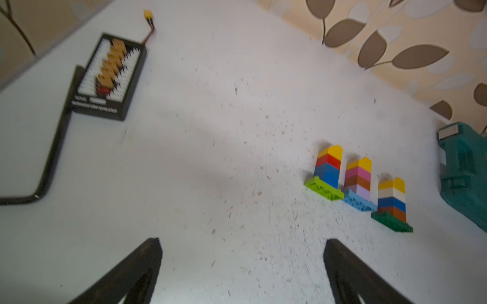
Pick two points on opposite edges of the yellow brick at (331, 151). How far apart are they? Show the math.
Real size ≈ 3.8 cm
Edge pixels: (322, 150), (342, 153)
Size in the image = √((342 − 322)² + (153 − 150)²) = 20 px
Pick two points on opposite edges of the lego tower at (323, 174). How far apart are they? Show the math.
Real size ≈ 8.5 cm
Edge pixels: (323, 150), (324, 196)
Size in the image = √((324 − 323)² + (196 − 150)²) = 46 px
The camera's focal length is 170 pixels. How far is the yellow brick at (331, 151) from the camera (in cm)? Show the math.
Distance = focal length × real size / size in the image = 170 × 3.8 / 20 = 32.3 cm
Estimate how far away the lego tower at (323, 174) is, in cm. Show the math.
Distance = focal length × real size / size in the image = 170 × 8.5 / 46 = 31.4 cm
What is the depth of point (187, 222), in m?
0.246
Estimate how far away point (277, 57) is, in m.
0.429
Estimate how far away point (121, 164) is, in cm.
24.7
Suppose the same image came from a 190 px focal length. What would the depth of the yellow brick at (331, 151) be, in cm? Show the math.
Distance = focal length × real size / size in the image = 190 × 3.8 / 20 = 36.1 cm
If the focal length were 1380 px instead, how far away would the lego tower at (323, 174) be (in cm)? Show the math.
Distance = focal length × real size / size in the image = 1380 × 8.5 / 46 = 255.0 cm
